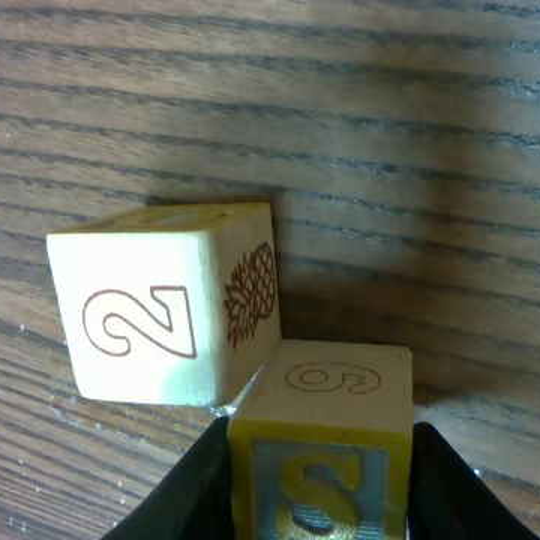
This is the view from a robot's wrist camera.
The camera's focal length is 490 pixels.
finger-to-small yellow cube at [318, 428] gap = 2.2 cm
